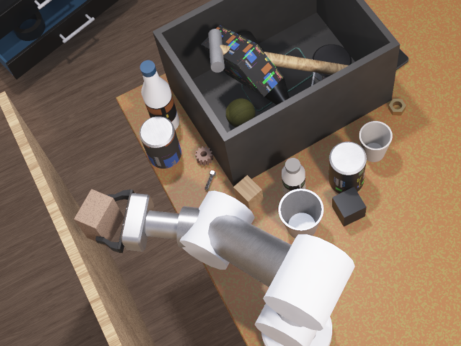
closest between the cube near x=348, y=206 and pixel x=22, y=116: The cube near x=348, y=206
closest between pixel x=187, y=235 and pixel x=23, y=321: Pixel x=187, y=235
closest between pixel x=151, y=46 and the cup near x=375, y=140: The cup near x=375, y=140
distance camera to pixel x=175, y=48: 6.0 feet
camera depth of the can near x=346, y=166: 5.6 feet
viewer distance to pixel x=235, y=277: 5.7 feet
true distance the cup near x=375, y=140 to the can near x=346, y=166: 0.5 feet
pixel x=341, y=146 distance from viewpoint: 5.7 feet
